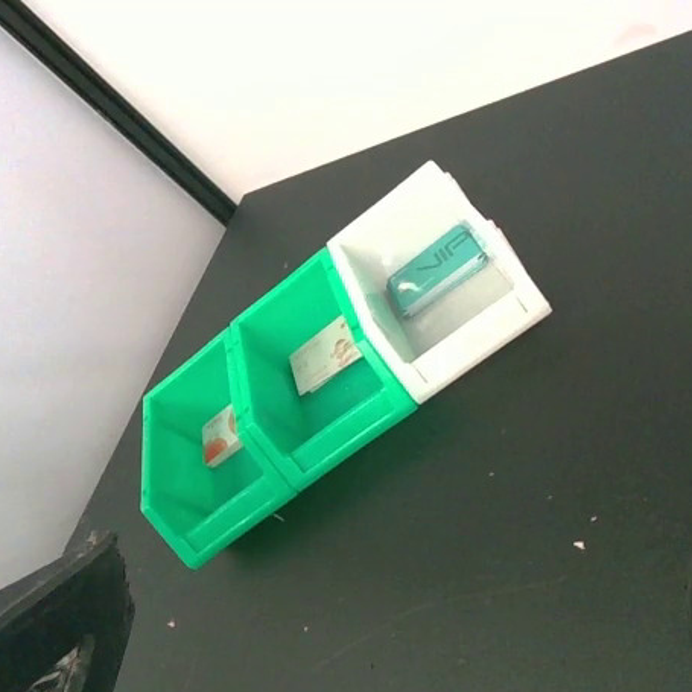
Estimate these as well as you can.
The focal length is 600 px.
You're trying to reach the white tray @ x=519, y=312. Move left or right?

right

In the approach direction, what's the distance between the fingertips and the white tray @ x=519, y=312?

~32.8 centimeters

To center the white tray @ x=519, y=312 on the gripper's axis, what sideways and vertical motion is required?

right 8.2 centimeters, down 7.9 centimeters

